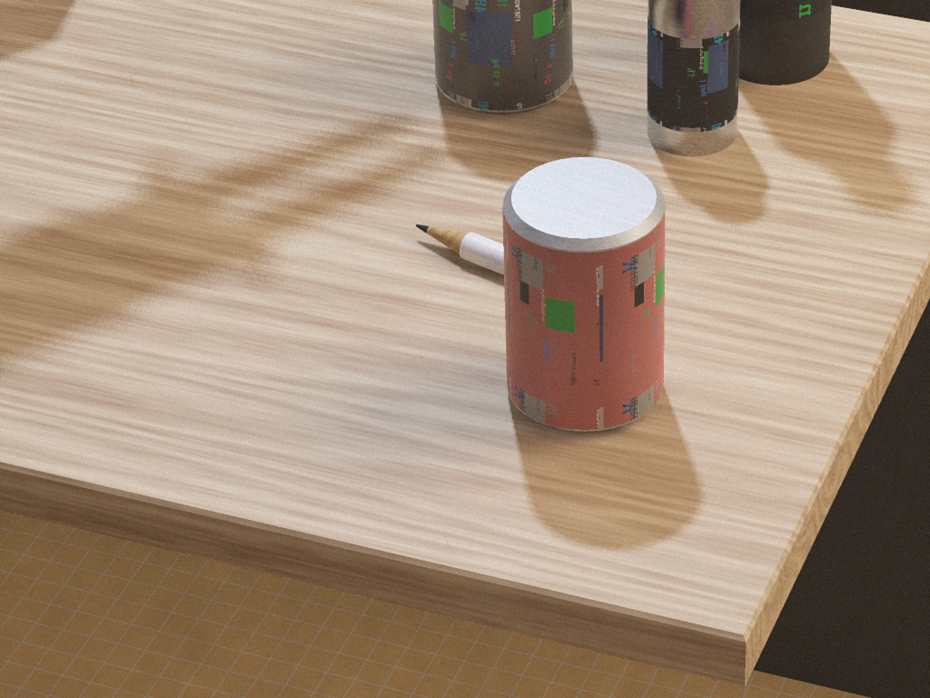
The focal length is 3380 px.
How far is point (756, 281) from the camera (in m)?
1.668
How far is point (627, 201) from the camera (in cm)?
153.1
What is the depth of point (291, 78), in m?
1.831
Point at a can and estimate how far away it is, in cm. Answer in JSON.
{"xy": [584, 294], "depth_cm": 152.1}
